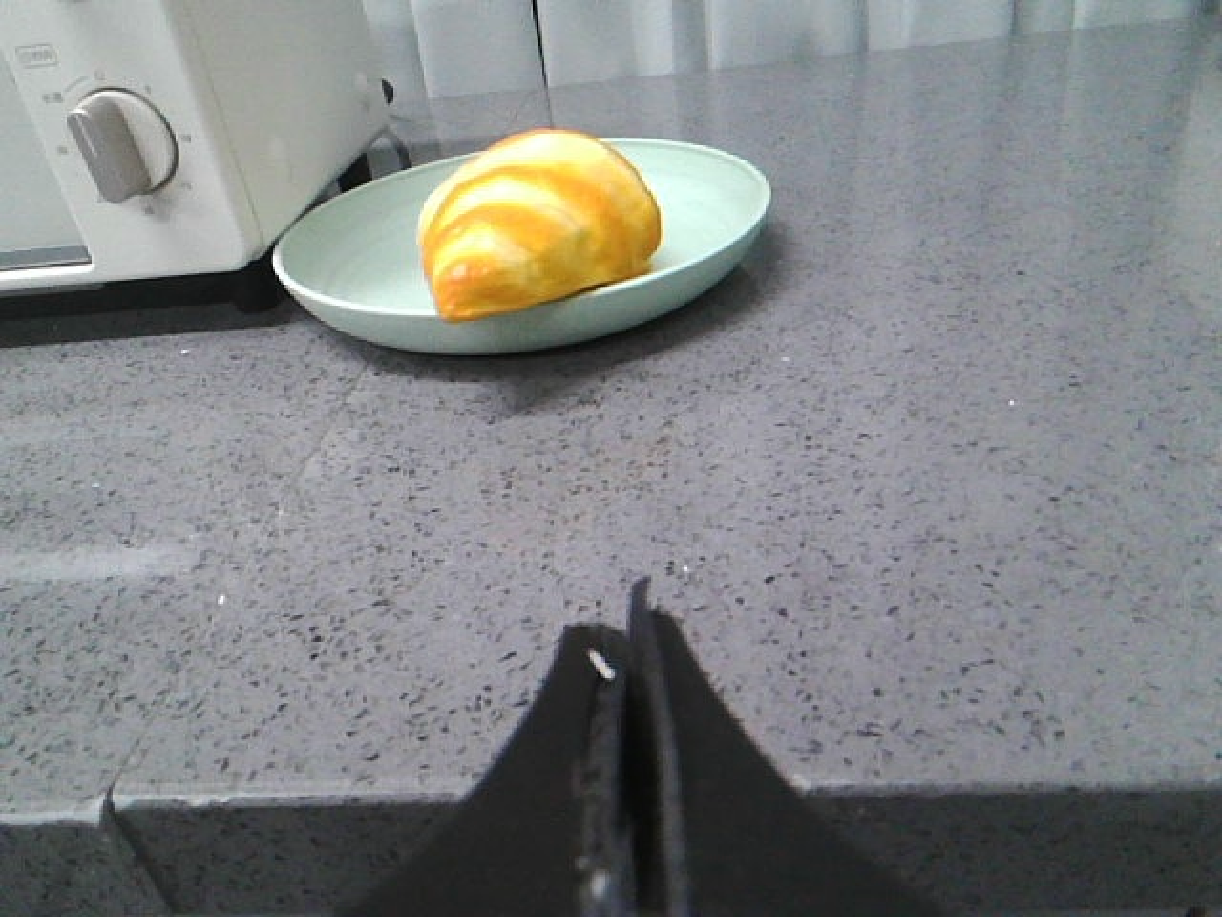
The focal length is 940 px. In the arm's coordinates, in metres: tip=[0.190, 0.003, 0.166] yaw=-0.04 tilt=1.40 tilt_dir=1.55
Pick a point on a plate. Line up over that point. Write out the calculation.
Plate: at (707, 213)
Spot straight below the gripper: below the image
Error right in the image: about 0.033 m
Error up in the image: about 0.310 m
Image right, in the arm's axes = (cos(yaw), sin(yaw)) = (cos(-0.04), sin(-0.04)) = (0.999, -0.040)
Image up, in the arm's axes = (-sin(yaw), cos(yaw)) = (0.040, 0.999)
Move = error right * image right + error up * image up = 0.033 * (0.999, -0.040) + 0.310 * (0.040, 0.999) = (0.045, 0.308) m
Target = tip + move = (0.190, 0.003) + (0.045, 0.308) = (0.235, 0.311) m
Distance to move = sqrt(0.045^2 + 0.308^2) = 0.311 m
Lined up to begin with (within 0.02 m)? 0.311 >= 0.02, so no
